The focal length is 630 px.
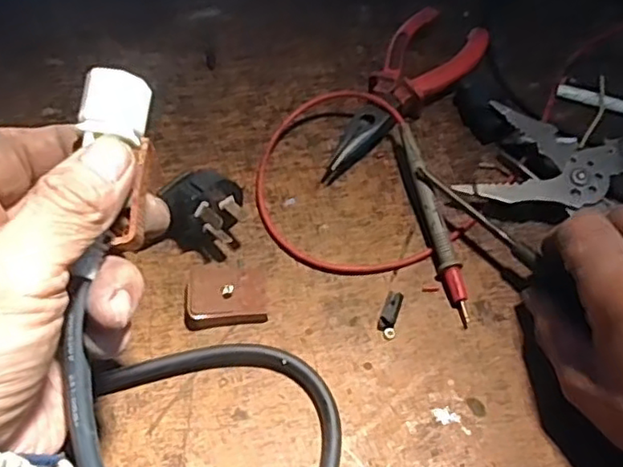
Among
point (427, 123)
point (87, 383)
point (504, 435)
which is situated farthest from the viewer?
point (427, 123)

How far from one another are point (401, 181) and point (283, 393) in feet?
0.48

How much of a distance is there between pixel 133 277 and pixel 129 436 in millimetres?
105

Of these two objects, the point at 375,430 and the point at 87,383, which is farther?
the point at 375,430

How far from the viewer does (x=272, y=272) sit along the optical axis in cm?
34.2

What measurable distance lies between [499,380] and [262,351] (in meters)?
0.12

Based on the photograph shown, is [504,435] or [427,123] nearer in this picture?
[504,435]

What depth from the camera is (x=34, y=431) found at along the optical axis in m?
0.20

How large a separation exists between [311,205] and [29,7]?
0.814ft

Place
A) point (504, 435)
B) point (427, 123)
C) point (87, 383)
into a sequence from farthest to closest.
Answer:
1. point (427, 123)
2. point (504, 435)
3. point (87, 383)

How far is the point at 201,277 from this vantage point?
0.33 m

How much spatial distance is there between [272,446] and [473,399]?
10.1 cm

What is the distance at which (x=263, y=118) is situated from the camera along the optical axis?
40.5 cm

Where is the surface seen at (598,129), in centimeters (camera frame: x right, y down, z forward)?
(17.1, -5.9, 39.0)

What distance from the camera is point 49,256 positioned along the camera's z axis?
192 millimetres

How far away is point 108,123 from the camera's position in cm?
23.3

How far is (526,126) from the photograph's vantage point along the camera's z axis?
374 mm

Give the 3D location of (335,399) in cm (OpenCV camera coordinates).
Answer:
(1.1, 8.2, 29.9)

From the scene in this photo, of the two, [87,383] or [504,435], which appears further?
[504,435]

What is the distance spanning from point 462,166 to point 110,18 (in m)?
0.25

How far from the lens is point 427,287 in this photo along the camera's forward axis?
33.7 centimetres

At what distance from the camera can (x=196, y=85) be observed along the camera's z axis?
0.42 meters

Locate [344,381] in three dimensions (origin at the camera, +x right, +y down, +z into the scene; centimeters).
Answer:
(1.6, 7.4, 30.6)
